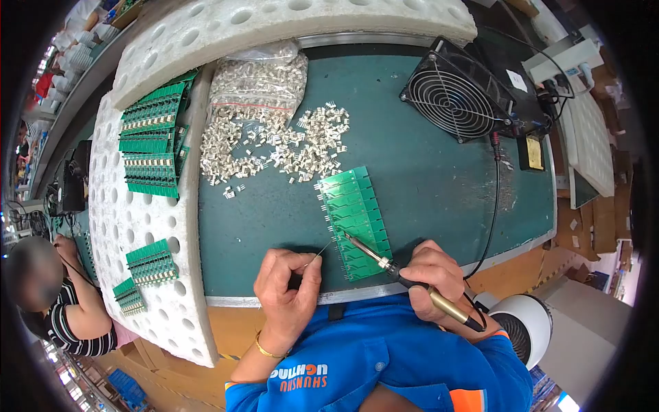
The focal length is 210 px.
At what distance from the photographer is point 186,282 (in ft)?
0.813

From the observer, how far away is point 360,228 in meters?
0.264

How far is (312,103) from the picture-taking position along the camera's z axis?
0.261 meters

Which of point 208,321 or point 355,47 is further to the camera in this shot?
point 208,321

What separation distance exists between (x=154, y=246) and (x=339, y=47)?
0.422 m

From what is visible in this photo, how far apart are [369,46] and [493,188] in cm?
30.4

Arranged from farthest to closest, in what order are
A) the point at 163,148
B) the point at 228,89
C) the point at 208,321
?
1. the point at 208,321
2. the point at 228,89
3. the point at 163,148

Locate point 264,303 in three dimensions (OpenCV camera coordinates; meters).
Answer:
(-0.066, 0.102, 0.207)

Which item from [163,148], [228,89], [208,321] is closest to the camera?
[163,148]

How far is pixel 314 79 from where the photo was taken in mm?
259

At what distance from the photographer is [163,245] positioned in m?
0.245

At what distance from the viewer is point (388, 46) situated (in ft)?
0.822

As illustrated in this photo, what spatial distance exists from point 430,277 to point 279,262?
15.7 cm

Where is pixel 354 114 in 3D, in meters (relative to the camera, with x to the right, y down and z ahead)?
(0.040, -0.128, 0.262)

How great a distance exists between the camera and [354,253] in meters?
0.268

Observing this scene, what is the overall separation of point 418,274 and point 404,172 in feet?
0.457

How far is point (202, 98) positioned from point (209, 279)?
277 mm

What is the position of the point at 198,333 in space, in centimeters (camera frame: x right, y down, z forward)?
(-20.8, 20.4, 25.6)

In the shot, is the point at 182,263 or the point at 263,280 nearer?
the point at 263,280

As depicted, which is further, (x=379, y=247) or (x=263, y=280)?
(x=379, y=247)

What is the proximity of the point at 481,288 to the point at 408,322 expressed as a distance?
130.1 centimetres

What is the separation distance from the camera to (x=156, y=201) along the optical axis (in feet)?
0.792

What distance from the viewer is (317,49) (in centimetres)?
25.2
